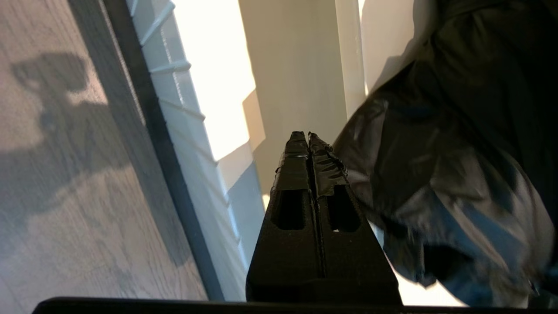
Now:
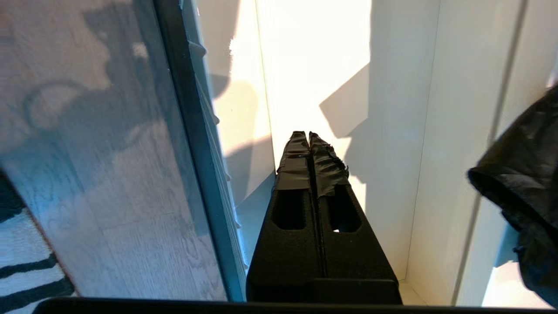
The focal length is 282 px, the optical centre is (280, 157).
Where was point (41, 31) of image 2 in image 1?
out of view
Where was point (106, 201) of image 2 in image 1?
[21, 266]
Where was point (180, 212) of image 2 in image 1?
[114, 262]
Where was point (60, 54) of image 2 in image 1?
out of view
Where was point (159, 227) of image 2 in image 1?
[92, 284]
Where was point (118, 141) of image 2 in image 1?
[30, 197]
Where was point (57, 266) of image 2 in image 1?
out of view
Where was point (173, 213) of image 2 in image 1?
[106, 264]
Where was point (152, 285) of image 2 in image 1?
out of view
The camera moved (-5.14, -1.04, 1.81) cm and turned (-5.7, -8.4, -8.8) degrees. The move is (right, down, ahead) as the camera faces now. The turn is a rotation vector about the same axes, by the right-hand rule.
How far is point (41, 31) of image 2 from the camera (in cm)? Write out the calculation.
In image 1: out of view, so can't triangulate
Estimated depth ≈ 37.4 cm
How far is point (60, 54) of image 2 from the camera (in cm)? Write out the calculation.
In image 1: out of view, so can't triangulate
Estimated depth ≈ 39.0 cm
